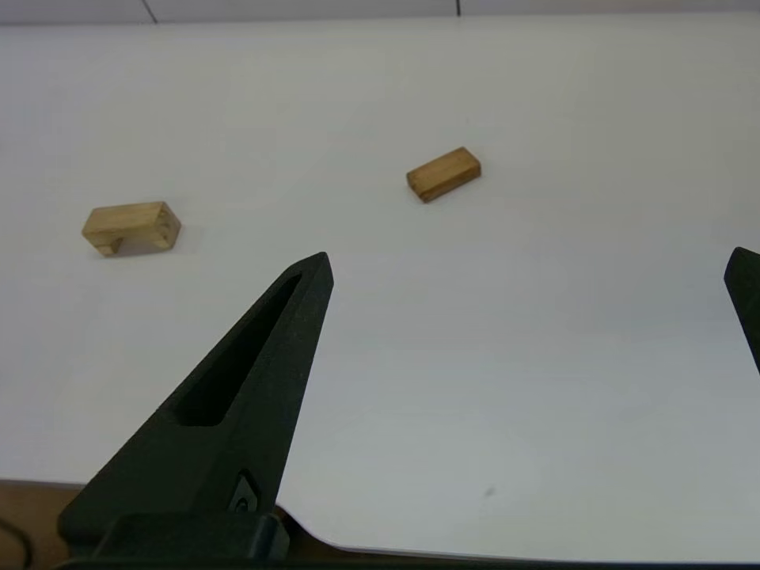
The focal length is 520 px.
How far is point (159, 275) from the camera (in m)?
0.43
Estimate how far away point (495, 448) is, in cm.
34.6
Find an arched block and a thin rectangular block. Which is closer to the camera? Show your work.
Arched block: at (130, 226), depth ≈ 40.9 cm
Thin rectangular block: at (443, 173), depth ≈ 45.5 cm
Depths: 40.9 < 45.5
Answer: arched block
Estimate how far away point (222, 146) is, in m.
0.52
